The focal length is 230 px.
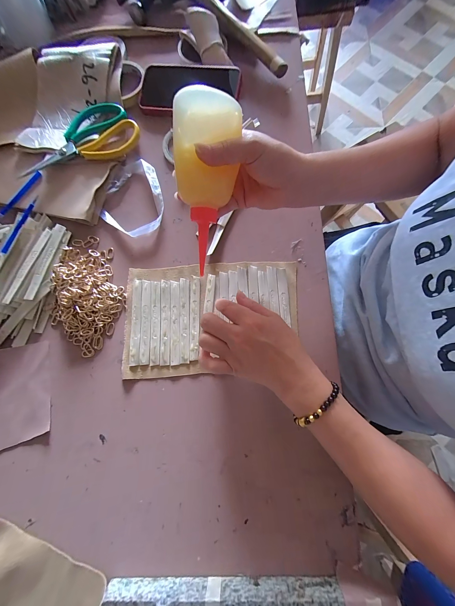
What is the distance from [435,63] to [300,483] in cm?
198.2

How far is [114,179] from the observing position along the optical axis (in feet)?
1.165

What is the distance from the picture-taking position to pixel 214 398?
28.9 centimetres

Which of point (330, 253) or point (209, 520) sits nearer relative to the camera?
point (209, 520)

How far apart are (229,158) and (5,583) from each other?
20.51 inches

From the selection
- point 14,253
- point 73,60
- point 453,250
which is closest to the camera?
point 453,250

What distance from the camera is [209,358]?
24.7 centimetres

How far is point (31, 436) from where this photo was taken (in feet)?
0.947

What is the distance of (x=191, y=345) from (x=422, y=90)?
1740 millimetres

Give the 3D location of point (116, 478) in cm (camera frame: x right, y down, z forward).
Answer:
(-13.6, 21.4, 27.5)

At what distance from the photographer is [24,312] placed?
308mm

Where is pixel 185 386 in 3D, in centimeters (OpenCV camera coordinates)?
(-5.5, 10.9, 29.5)

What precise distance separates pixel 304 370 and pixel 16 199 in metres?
0.481

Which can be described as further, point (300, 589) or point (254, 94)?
point (254, 94)

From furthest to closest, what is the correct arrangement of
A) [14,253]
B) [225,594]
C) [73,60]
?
[73,60], [14,253], [225,594]

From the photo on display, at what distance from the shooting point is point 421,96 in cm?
113.4

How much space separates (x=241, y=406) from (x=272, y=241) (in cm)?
22.9

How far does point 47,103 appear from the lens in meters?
0.401

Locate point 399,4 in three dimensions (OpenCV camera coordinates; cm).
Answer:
(94.2, -163.9, 123.5)

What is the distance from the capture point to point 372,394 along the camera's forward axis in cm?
29.7

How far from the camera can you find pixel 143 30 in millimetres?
408

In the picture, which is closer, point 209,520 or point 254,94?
point 209,520

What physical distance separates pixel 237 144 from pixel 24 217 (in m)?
0.333
